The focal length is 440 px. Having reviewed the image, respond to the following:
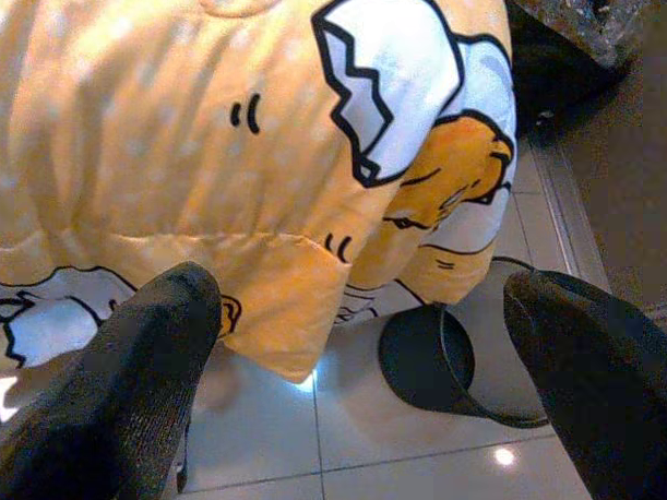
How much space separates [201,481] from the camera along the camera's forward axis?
2.232 feet

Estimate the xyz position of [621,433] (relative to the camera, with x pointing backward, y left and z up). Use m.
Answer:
(-0.069, -0.044, -0.028)

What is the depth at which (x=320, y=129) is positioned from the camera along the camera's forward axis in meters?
0.267

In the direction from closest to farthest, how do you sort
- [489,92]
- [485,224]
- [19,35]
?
[19,35], [489,92], [485,224]

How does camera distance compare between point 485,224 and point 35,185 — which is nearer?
point 35,185

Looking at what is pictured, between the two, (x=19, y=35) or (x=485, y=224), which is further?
(x=485, y=224)

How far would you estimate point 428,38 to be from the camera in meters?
0.275

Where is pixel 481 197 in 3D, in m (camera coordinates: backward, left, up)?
(-0.412, -0.137, 0.049)

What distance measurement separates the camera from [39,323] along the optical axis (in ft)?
1.340

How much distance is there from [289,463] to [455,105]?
0.629 m

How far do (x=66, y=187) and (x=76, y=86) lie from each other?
6.6cm

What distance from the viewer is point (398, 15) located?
0.263 meters

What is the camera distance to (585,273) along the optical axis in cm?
96.8

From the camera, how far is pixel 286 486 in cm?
71.2

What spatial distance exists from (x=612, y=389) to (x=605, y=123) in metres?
1.018

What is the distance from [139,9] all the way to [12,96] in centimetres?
7.1

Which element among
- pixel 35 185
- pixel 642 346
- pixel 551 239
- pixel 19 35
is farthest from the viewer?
pixel 551 239

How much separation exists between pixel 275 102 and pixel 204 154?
51 millimetres

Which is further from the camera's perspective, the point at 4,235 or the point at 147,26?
the point at 4,235

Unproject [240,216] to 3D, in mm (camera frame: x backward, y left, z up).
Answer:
(-310, 65, 23)

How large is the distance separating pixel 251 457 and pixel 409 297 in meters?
0.359

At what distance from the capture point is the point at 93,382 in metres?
0.059

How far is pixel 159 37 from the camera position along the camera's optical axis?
21.3 centimetres
